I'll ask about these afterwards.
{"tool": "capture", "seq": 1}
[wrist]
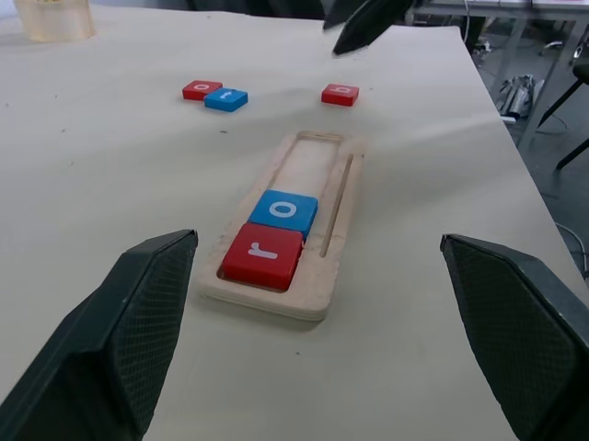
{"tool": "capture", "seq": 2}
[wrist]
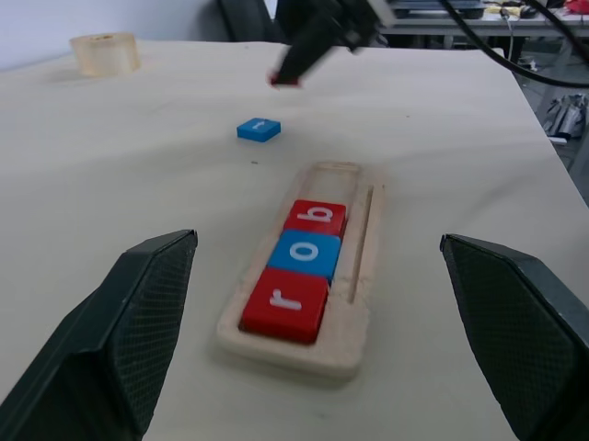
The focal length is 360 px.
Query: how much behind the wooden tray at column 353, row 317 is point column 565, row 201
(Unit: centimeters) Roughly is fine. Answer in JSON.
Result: {"result_cm": 9}
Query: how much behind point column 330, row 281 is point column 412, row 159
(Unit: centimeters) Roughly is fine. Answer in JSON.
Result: {"result_cm": 13}
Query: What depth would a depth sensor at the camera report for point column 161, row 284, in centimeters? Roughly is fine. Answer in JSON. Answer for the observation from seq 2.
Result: {"result_cm": 8}
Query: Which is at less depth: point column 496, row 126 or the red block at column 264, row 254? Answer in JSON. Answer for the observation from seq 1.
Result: {"result": "red block at column 264, row 254"}
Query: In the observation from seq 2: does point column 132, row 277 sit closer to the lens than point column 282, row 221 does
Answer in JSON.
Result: {"result": true}
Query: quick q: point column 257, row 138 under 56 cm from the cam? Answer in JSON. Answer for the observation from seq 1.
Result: {"result": true}
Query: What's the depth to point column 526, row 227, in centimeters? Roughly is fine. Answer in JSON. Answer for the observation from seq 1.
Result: {"result_cm": 22}
